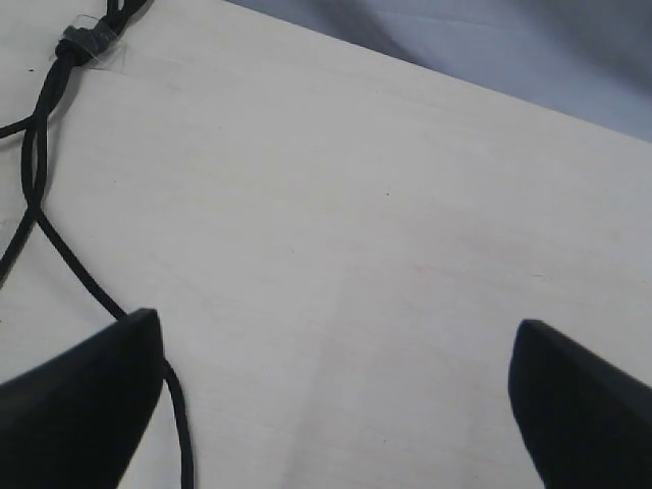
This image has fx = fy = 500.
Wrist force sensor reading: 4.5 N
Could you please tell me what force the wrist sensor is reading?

4.5 N

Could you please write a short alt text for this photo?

Black cables run along the left side of a mostly bare, pale surface, with two dark gripper fingers at the lower edges.

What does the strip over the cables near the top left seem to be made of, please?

Clear plastic tape

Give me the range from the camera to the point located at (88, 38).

40.0 cm.

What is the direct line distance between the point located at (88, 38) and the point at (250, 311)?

25.5 cm.

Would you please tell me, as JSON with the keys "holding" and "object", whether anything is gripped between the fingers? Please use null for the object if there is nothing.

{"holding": false, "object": null}

